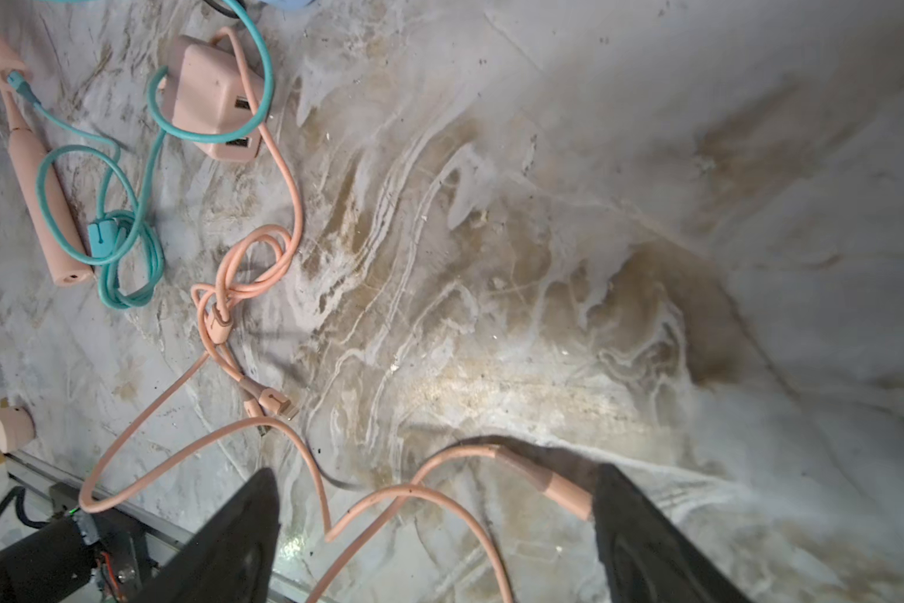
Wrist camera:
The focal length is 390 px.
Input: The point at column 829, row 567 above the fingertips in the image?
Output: No.
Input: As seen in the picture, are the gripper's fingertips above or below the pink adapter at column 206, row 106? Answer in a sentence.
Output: The gripper's fingertips appear below the pink adapter at column 206, row 106 in the picture.
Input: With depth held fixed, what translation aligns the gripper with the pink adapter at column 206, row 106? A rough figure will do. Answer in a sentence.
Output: Jog 11 centimetres left and 7 centimetres up.
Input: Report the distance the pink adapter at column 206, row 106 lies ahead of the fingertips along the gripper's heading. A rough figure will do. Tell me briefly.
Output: 13 centimetres in the pointing direction.
